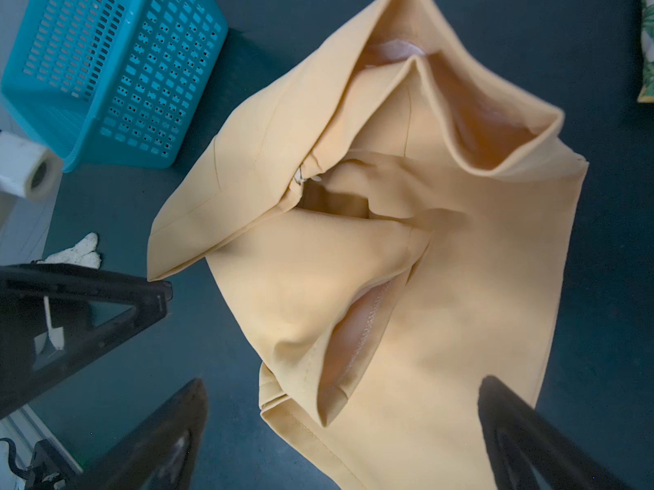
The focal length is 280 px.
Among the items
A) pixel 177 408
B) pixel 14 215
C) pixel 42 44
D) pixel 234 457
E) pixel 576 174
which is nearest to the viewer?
pixel 177 408

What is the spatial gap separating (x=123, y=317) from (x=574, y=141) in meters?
0.289

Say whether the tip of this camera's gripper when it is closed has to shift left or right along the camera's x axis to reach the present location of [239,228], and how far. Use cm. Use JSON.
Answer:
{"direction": "left", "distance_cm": 6.1}

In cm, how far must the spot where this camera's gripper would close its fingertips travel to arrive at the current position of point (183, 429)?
4.8

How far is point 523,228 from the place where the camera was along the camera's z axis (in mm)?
176

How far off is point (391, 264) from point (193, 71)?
1.066 feet

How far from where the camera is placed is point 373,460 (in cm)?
20.4

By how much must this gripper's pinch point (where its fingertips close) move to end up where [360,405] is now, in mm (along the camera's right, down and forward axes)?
(22, 66, 115)

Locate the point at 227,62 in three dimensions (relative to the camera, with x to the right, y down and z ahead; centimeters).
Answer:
(-12.5, -21.8, 35.2)

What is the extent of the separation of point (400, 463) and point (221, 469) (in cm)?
18.2

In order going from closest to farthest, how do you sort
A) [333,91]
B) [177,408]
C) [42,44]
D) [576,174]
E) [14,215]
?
1. [177,408]
2. [333,91]
3. [576,174]
4. [42,44]
5. [14,215]

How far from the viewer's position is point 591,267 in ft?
0.517

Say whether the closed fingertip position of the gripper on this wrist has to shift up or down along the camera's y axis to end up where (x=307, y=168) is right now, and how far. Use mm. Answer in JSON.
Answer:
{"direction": "up", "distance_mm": 90}

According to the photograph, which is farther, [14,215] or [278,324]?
[14,215]

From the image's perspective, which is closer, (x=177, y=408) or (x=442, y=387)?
(x=177, y=408)

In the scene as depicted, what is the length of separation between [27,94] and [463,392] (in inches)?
26.49

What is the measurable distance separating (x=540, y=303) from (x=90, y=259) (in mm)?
571

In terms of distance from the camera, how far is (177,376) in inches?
12.76

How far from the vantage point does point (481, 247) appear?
0.185 metres

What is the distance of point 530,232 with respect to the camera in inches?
6.84

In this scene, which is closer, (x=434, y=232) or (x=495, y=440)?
(x=495, y=440)

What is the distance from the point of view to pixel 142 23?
26.6cm

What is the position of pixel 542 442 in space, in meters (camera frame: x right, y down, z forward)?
(0.052, 0.045, 0.065)

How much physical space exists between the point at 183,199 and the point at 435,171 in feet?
0.589

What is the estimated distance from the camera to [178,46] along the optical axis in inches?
12.01

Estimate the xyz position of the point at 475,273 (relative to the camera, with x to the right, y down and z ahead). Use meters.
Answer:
(0.102, 0.018, 0.184)

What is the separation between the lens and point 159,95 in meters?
0.313
